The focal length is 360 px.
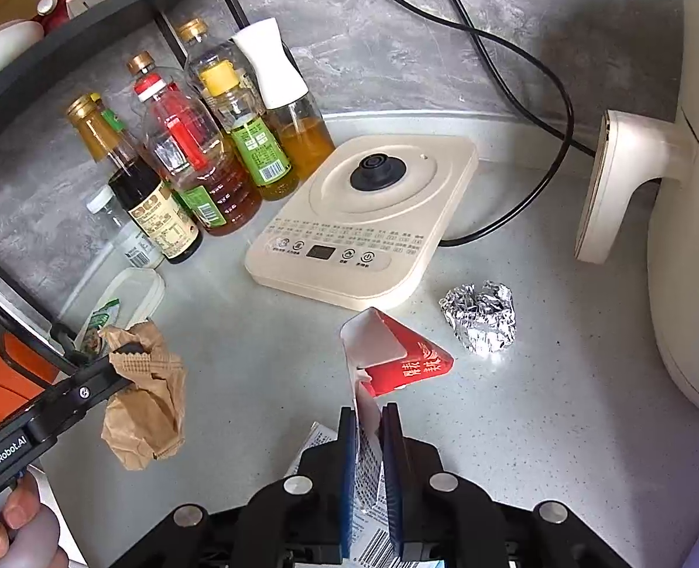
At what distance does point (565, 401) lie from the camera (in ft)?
0.60

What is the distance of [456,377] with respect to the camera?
0.724 ft

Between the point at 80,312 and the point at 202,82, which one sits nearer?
the point at 202,82

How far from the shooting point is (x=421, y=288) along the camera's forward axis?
0.906 ft

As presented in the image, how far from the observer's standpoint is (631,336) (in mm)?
189

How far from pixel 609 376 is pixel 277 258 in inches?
10.90

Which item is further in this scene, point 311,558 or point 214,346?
point 214,346

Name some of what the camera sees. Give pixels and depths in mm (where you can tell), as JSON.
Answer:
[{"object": "torn red carton", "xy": [397, 355]}, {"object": "countertop", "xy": [541, 419], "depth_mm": 182}, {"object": "foil ball", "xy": [479, 317], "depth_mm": 205}]

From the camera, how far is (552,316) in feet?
0.73

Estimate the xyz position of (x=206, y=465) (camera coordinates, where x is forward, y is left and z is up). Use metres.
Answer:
(0.236, 0.112, -0.137)

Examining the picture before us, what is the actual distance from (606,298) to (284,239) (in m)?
0.28

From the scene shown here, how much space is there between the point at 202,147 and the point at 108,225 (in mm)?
176

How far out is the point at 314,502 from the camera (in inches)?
2.77

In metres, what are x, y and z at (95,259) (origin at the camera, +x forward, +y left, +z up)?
(0.426, 0.366, 0.046)

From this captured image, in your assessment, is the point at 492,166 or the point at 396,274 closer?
the point at 396,274

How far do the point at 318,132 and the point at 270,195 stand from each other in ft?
0.32

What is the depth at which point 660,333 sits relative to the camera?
0.16 metres

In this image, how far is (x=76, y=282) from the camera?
1.332 feet
